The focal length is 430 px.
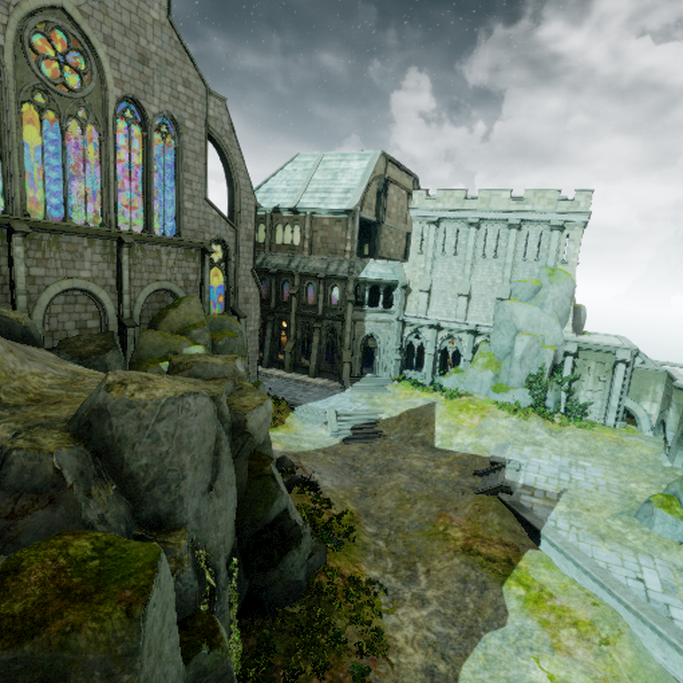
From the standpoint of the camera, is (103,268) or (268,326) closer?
(103,268)

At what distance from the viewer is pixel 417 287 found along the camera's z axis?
37141 millimetres

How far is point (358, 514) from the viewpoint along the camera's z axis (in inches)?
790

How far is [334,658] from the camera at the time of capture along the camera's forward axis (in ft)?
40.3

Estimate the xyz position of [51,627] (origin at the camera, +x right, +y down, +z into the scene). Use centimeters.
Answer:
(-339, 337, 526)

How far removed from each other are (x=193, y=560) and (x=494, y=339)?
28.7 meters

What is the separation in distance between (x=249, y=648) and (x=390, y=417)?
19057mm

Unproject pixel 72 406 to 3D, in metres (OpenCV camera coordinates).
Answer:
(-6.86, 1.68, 11.61)

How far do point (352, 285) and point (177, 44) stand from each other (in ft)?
62.6

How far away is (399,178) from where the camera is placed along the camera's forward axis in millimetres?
43825

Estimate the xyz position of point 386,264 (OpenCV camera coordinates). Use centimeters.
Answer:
(410, -678, 3772)

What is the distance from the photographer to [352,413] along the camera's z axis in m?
30.1

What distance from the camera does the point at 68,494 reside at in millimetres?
7991

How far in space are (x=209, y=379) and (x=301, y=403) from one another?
16.5 meters

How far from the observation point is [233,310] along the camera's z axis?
105 feet

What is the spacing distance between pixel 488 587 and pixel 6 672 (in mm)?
14690

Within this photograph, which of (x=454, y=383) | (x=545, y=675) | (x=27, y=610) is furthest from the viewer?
(x=454, y=383)

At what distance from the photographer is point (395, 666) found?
39.9ft

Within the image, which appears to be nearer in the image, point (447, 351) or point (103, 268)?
point (103, 268)

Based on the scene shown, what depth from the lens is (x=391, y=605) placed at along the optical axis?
1431 centimetres

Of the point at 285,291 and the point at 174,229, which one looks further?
the point at 285,291

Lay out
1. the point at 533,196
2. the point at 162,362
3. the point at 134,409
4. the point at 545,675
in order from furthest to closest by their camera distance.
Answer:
the point at 533,196 > the point at 162,362 > the point at 545,675 > the point at 134,409

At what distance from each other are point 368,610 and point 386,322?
26126 millimetres
